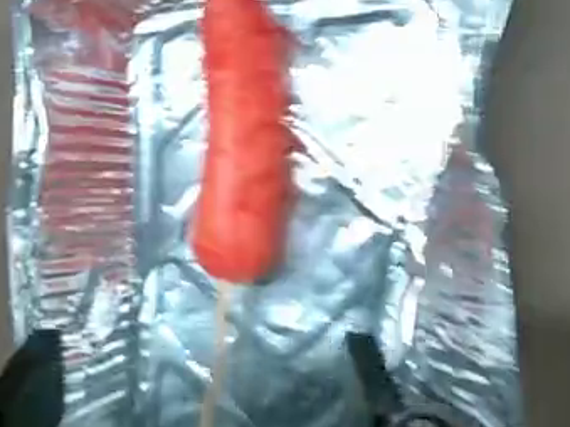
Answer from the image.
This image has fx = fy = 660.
Check the distance from my fingertips to the aluminum foil pan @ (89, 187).
Approx. 8.6cm

does the gripper's pointing line pass within 3cm of the skewered red sausage
Reply YES or NO.
NO

Estimate depth: the skewered red sausage.
Approx. 21.7cm

